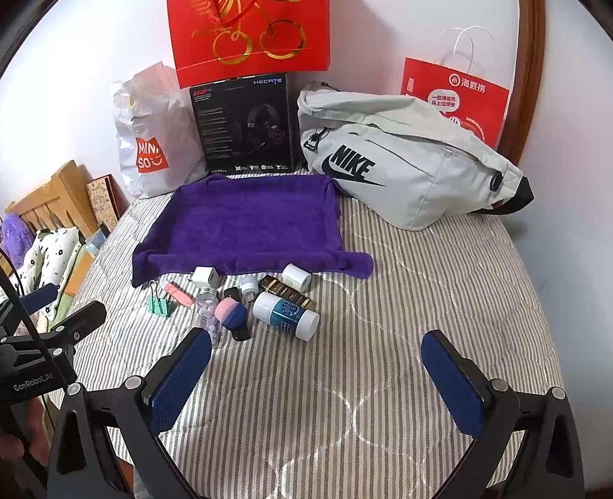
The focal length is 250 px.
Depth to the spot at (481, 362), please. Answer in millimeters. Approximately 236 mm
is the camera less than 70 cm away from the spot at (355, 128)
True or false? True
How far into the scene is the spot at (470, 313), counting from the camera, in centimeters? Approximately 29.0 cm
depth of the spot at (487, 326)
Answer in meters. Approximately 0.271 m
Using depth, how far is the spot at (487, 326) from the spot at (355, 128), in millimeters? Approximately 398 mm
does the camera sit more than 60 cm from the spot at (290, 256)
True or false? False
